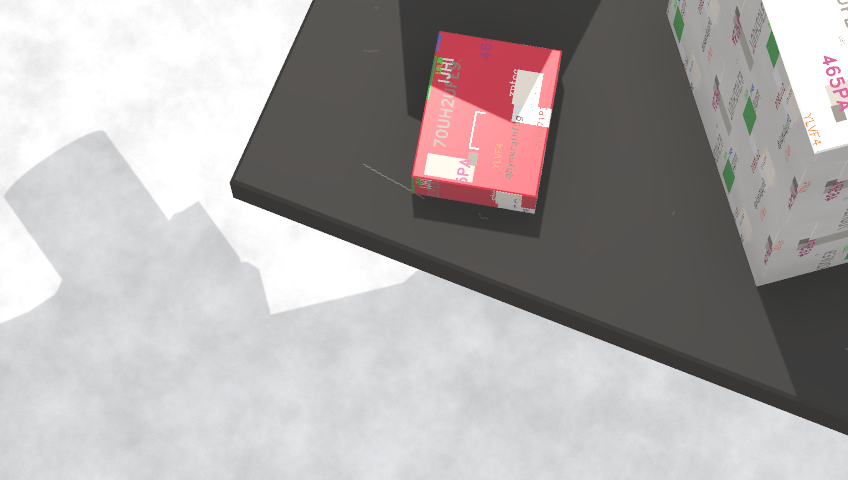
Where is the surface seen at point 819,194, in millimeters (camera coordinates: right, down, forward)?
(183, -21, 1126)

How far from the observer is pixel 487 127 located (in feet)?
4.117

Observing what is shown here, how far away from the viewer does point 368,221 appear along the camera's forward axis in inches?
49.93

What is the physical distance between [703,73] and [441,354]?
3.207ft

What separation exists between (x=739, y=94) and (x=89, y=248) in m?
1.151

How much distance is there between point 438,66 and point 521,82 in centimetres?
4.4

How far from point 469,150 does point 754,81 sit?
0.174 meters

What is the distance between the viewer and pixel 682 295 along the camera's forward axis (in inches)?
49.42

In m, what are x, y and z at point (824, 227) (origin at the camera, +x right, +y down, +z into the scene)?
(0.195, -0.006, 1.183)

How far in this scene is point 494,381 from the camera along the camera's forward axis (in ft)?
7.191

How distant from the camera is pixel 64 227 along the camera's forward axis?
223.8 centimetres

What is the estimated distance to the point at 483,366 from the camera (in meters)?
2.196

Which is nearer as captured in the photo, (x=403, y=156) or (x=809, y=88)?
(x=809, y=88)

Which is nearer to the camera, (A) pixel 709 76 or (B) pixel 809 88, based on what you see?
(B) pixel 809 88

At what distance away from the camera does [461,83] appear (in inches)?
49.70

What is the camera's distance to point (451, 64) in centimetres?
126.6

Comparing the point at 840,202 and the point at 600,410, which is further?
the point at 600,410
